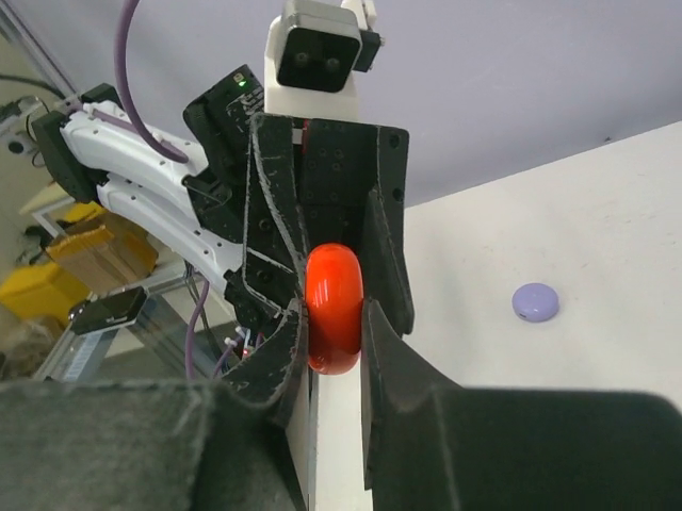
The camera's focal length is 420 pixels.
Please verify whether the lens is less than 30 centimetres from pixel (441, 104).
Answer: no
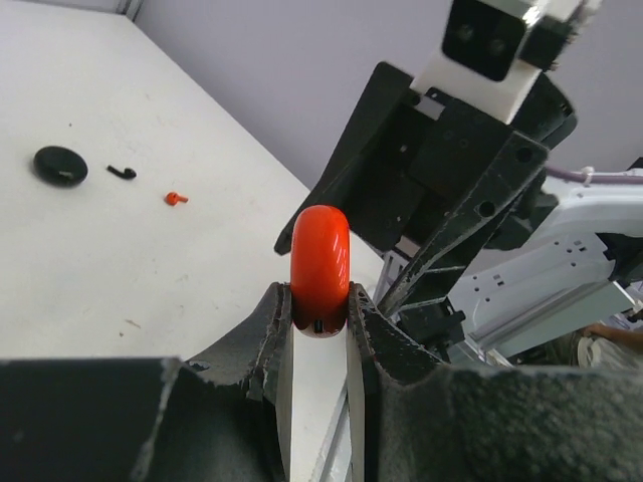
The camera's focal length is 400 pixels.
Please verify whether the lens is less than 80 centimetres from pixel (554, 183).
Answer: yes
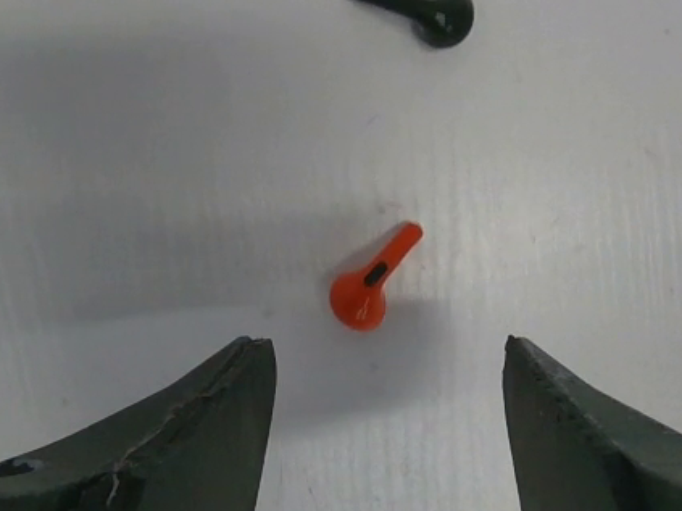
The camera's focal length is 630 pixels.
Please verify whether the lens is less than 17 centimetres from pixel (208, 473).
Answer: yes
